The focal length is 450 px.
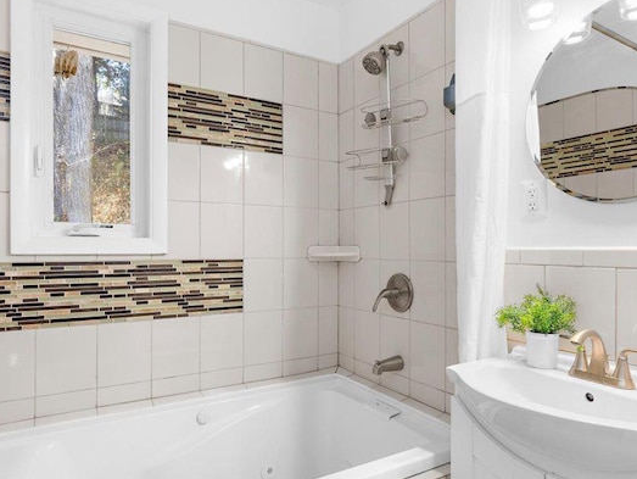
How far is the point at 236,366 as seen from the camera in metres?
2.20

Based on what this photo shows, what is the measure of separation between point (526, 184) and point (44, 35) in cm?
198

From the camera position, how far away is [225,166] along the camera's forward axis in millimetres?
2192

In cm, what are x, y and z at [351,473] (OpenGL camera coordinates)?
(10, -70, -131)

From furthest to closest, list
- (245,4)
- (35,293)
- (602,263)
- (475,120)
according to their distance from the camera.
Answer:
(245,4), (35,293), (475,120), (602,263)

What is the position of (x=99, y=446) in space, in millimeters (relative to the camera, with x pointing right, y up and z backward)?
(-860, -814, -1742)

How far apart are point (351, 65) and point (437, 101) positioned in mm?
733

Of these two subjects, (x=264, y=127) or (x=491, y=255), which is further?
(x=264, y=127)

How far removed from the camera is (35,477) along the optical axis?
5.07ft

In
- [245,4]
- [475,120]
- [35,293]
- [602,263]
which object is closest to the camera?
[602,263]

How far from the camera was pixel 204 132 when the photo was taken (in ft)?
7.03

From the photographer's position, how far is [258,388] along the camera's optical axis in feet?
6.98

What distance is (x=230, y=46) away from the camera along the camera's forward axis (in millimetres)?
2219

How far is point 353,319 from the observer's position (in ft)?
7.80

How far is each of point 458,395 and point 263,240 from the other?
1303 millimetres

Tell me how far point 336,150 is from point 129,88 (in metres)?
1.07

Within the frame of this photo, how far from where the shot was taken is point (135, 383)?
1.97 metres

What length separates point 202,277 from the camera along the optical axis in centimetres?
212

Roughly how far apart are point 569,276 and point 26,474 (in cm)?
191

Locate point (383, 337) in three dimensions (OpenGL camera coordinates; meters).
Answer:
(0.32, -0.48, -2.16)

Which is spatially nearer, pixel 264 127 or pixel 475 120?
pixel 475 120

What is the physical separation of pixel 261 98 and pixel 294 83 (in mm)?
216

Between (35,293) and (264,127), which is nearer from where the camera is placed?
(35,293)
